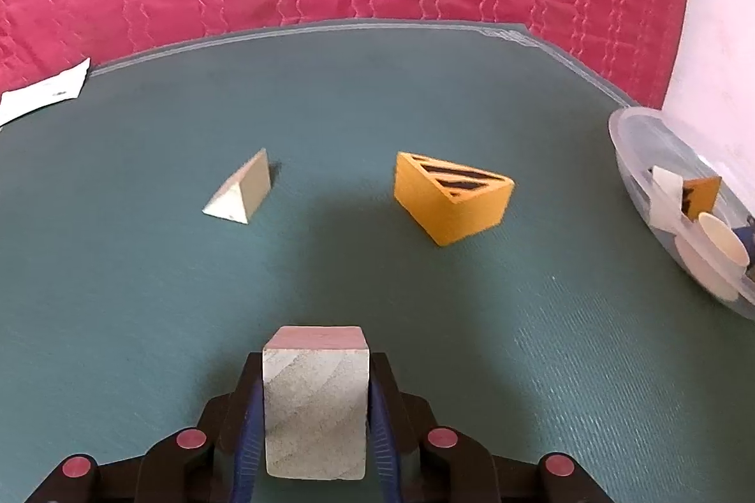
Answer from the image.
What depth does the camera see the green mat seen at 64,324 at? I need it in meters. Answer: It's 0.160 meters away.
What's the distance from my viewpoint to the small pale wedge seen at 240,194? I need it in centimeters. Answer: Estimated at 18.4 centimeters.
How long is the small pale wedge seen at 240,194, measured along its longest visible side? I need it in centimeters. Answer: Maybe 3.8 centimeters.
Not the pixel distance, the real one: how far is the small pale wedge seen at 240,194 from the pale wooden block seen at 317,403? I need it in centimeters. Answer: It comes to 11.4 centimeters.
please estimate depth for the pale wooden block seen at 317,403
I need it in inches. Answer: Looks like 4.1 inches.
